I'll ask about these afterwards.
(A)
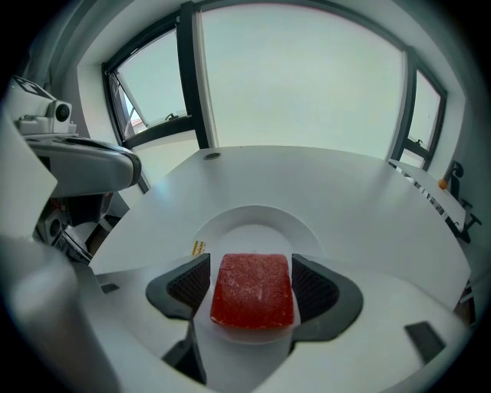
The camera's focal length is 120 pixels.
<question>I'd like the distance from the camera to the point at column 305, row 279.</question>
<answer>Roughly 2.5 in.</answer>
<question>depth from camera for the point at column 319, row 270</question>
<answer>Around 2.2 in.</answer>
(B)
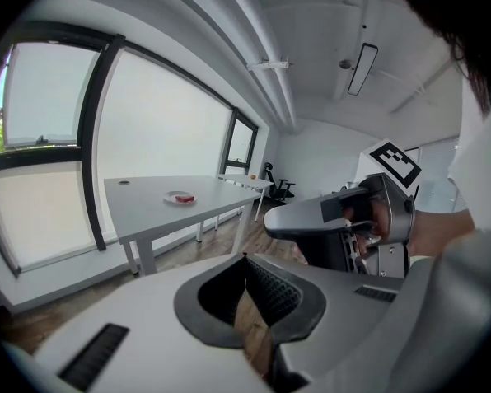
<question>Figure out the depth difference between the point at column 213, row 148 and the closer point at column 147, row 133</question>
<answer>My estimate is 26.9 in.</answer>
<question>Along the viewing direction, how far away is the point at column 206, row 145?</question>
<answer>Looks like 55.4 in.</answer>
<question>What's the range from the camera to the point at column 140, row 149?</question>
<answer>33.1 in.</answer>
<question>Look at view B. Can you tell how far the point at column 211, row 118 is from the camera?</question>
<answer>Approximately 48.9 in.</answer>
